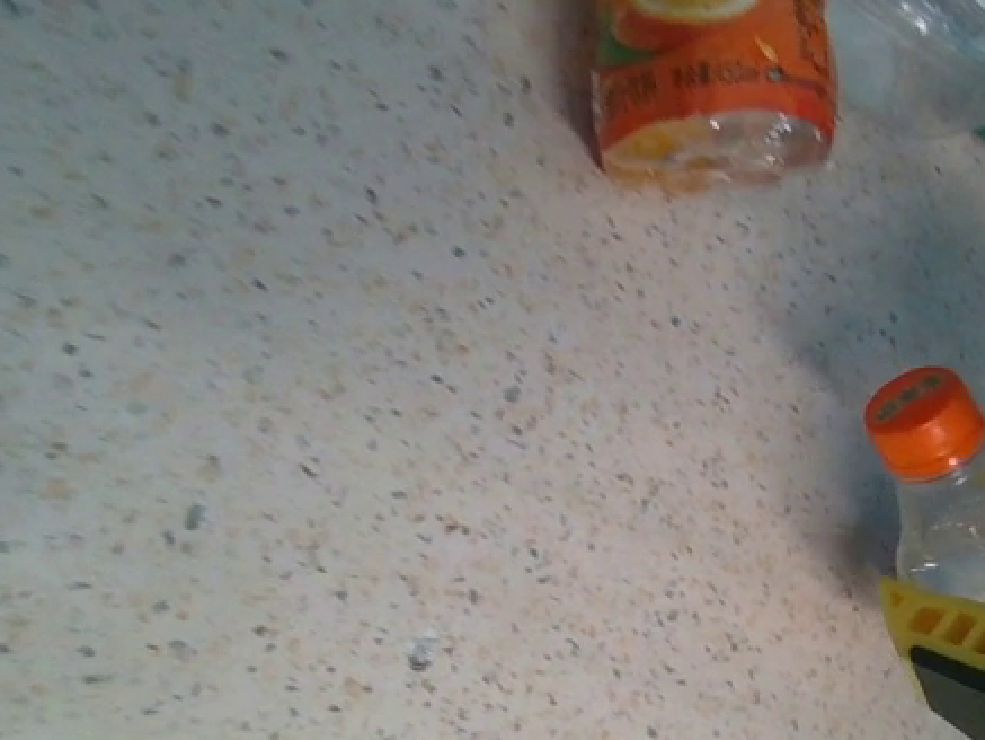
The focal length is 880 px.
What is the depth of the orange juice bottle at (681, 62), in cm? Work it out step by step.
Actual size ≈ 5.9 cm
Endpoints: (596, 62), (832, 62)
Apparent size = 832 - 596 = 236 px
Distance from the camera = focal length * actual size / apparent size = 880 * 5.9 / 236 = 22.0 cm
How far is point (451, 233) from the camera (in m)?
0.225
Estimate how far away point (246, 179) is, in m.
0.195
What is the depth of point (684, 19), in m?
0.207
